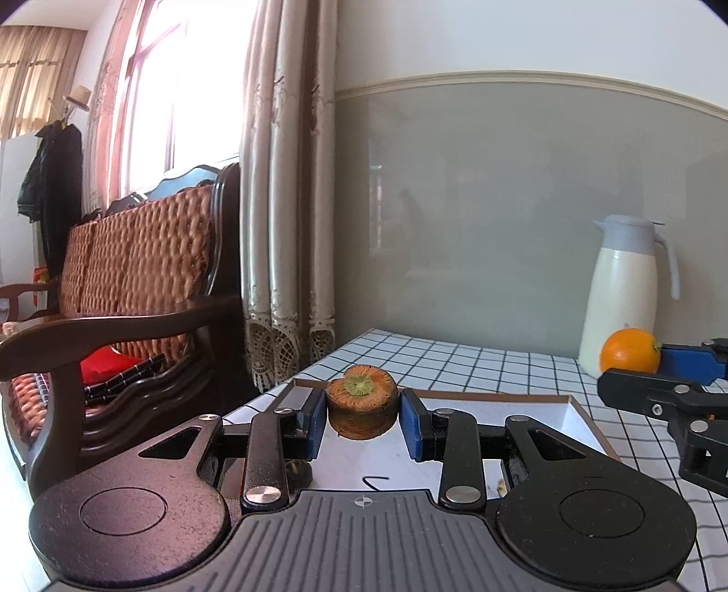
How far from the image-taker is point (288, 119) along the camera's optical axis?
60.1cm

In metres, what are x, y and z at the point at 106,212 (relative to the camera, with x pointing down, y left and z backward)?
(-0.457, 1.154, -1.159)

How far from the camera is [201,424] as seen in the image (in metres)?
0.09

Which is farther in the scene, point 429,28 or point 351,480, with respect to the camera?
point 429,28

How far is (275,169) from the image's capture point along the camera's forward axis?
0.62m

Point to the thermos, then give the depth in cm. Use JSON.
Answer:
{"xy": [624, 292], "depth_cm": 41.5}

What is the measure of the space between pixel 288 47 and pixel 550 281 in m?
0.73

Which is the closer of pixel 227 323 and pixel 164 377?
pixel 164 377

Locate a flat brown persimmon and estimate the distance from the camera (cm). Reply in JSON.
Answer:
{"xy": [362, 401], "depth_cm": 14.2}

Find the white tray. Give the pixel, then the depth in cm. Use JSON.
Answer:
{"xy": [546, 412], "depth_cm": 33.7}

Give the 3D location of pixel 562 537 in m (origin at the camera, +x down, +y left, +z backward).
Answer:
(0.039, -0.035, -0.043)

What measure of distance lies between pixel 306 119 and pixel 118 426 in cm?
74.3

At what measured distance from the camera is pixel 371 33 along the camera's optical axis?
2.056 feet

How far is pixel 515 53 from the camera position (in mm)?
502

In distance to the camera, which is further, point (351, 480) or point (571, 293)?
point (571, 293)

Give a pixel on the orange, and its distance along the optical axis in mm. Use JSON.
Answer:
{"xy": [630, 351], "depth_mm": 122}

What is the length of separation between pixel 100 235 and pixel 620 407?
1.64 metres

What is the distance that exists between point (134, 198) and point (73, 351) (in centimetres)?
90.6

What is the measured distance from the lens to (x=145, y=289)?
2.789 feet

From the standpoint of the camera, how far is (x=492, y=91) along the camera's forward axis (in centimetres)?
54.3

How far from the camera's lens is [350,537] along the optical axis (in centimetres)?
5.0
